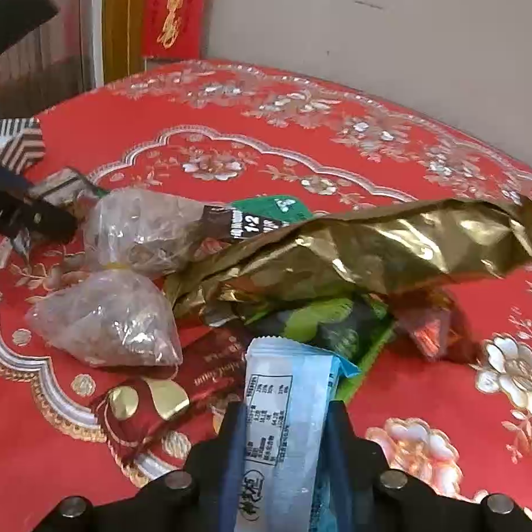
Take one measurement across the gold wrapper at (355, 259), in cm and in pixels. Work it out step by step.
Real size: about 3.2 cm
Edge pixels: (348, 212), (361, 291)
Size in pixels = sqrt((361 - 348)^2 + (291 - 212)^2) = 80 px
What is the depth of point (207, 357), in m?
0.15
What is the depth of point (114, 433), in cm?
12.7
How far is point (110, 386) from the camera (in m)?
0.14
